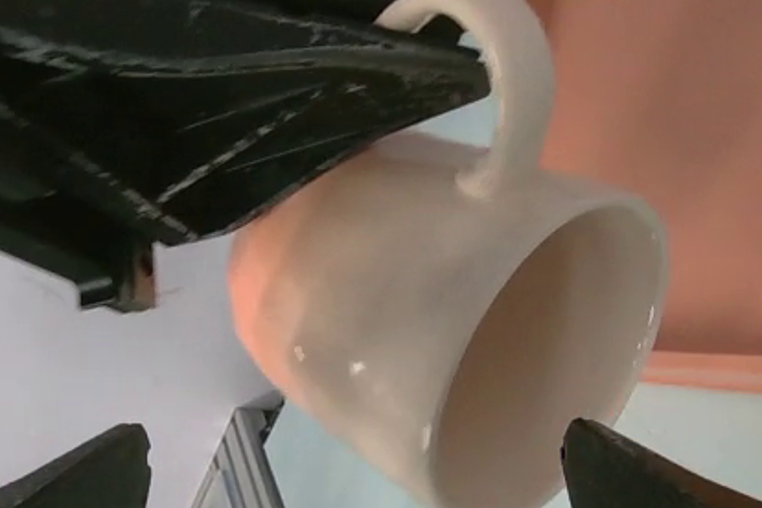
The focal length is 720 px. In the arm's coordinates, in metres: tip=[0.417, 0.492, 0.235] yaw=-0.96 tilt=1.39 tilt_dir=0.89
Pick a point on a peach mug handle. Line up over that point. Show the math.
Peach mug handle: at (490, 10)
Going straight down, the gripper lands at: (395, 438)
Offset right in the image ≈ 0.050 m
Offset up in the image ≈ 0.070 m
Image right, in the arm's axes = (cos(yaw), sin(yaw)) = (cos(-0.96), sin(-0.96)) = (0.574, -0.819)
Image up, in the arm's axes = (-sin(yaw), cos(yaw)) = (0.819, 0.574)
Move = offset right × image right + offset up × image up = 0.050 × (0.574, -0.819) + 0.070 × (0.819, 0.574) = (0.086, -0.001) m
Target = tip + move = (0.417, 0.492) + (0.086, -0.001) = (0.503, 0.491) m
Distance to move = √(0.086² + (-0.001)²) = 0.086 m
Lined up to begin with (within 0.02 m)? 0.086 ≥ 0.02, so no
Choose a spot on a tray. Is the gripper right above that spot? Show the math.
Tray: at (748, 50)
Going straight down, the gripper lands at: (395, 438)
Offset right in the image ≈ 0.014 m
Offset up in the image ≈ 0.181 m
Image right, in the arm's axes = (cos(yaw), sin(yaw)) = (cos(-0.96), sin(-0.96)) = (0.574, -0.819)
Image up, in the arm's axes = (-sin(yaw), cos(yaw)) = (0.819, 0.574)
Move = offset right × image right + offset up × image up = 0.014 × (0.574, -0.819) + 0.181 × (0.819, 0.574) = (0.156, 0.092) m
Target = tip + move = (0.417, 0.492) + (0.156, 0.092) = (0.573, 0.584) m
Distance to move = √(0.156² + 0.092²) = 0.181 m
Lined up (within 0.02 m)? 0.181 ≥ 0.02, so no
